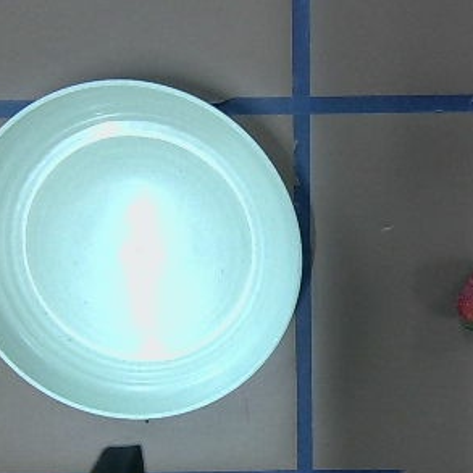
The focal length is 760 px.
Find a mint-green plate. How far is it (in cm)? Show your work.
Position in the image: (129, 233)
Edges: (4, 126), (252, 374)
Size in the image = √((252 - 4)² + (374 - 126)²) = 351 px
True size ≈ 19.8 cm
Depth = focal length · true size / size in the image = 760 · 19.8 / 351 = 42.9 cm
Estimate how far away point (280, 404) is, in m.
0.481
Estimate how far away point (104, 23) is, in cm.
42.4
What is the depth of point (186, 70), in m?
0.431
